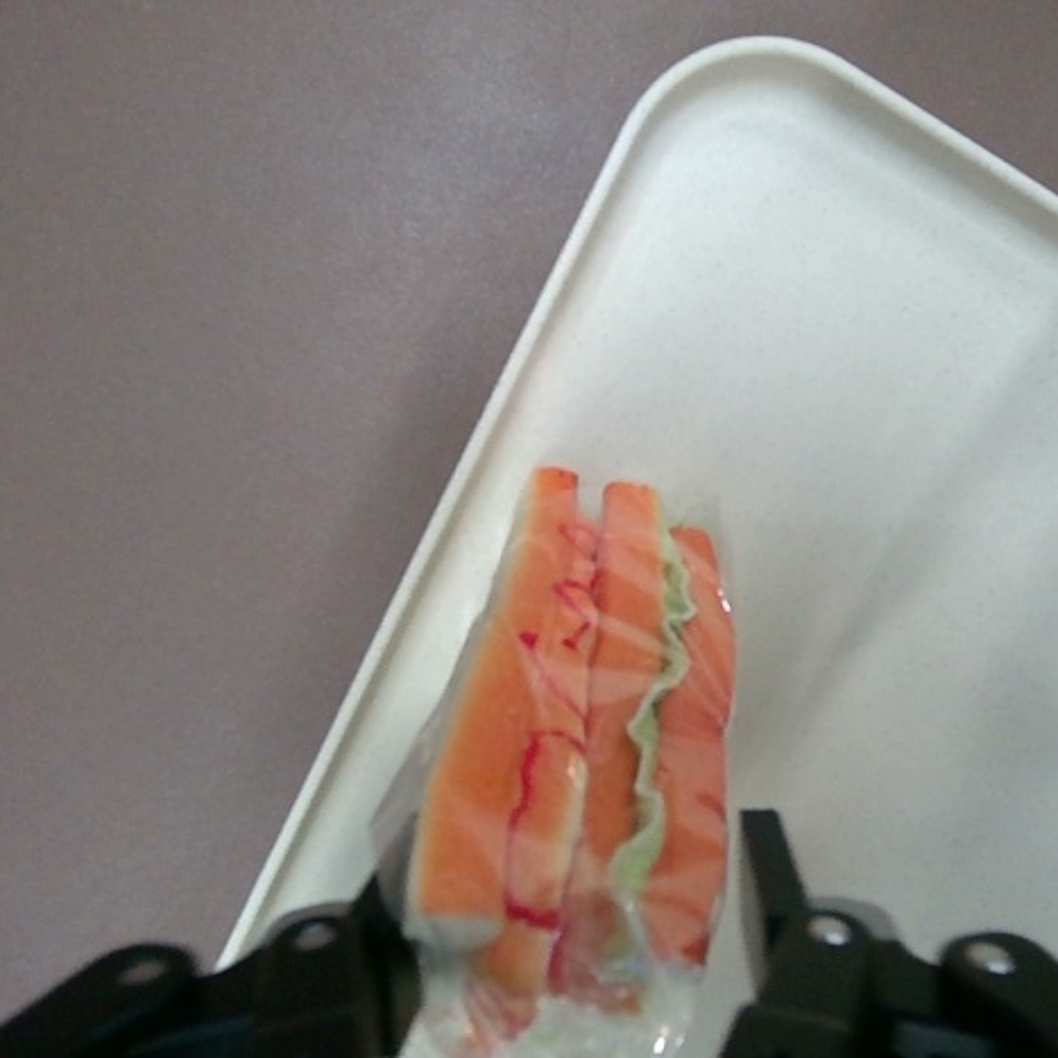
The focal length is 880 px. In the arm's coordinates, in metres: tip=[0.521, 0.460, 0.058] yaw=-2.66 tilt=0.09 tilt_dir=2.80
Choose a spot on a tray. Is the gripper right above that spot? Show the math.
Tray: at (986, 451)
Going straight down, the gripper lands at: (600, 844)
Error right in the picture ~ 0.095 m
Error up in the picture ~ 0.061 m
Picture right, in the arm's axes = (cos(yaw), sin(yaw)) = (cos(-2.66), sin(-2.66)) = (-0.886, -0.463)
Picture up, in the arm's axes = (-sin(yaw), cos(yaw)) = (0.463, -0.886)
Move = error right * picture right + error up * picture up = 0.095 * (-0.886, -0.463) + 0.061 * (0.463, -0.886) = (-0.056, -0.098) m
New position = tip + move = (0.521, 0.460) + (-0.056, -0.098) = (0.465, 0.362) m
Length of the move = sqrt((-0.056)**2 + (-0.098)**2) = 0.113 m
Lined up (within 0.02 m)? 0.113 >= 0.02, so no
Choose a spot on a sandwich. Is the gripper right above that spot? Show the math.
Sandwich: at (592, 751)
Going straight down, the gripper lands at: (600, 844)
Error right in the picture ~ -0.001 m
Error up in the picture ~ 0.024 m
Picture right, in the arm's axes = (cos(yaw), sin(yaw)) = (cos(-2.66), sin(-2.66)) = (-0.886, -0.463)
Picture up, in the arm's axes = (-sin(yaw), cos(yaw)) = (0.463, -0.886)
Move = error right * picture right + error up * picture up = -0.001 * (-0.886, -0.463) + 0.024 * (0.463, -0.886) = (0.012, -0.021) m
New position = tip + move = (0.521, 0.460) + (0.012, -0.021) = (0.533, 0.439) m
Length of the move = sqrt(0.012**2 + (-0.021)**2) = 0.024 m
Lined up (within 0.02 m)? 0.024 >= 0.02, so no
